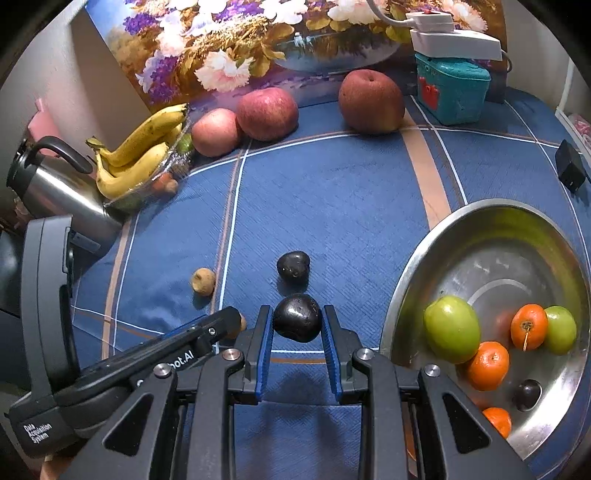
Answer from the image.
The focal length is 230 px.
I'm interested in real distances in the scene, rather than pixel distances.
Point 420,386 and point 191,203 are 301 mm apart.
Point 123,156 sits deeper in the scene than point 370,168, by 49 mm.
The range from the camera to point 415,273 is 135 mm.
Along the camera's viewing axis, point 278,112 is 229 mm out.
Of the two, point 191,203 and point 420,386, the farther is point 191,203.
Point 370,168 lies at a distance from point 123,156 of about 356 mm.
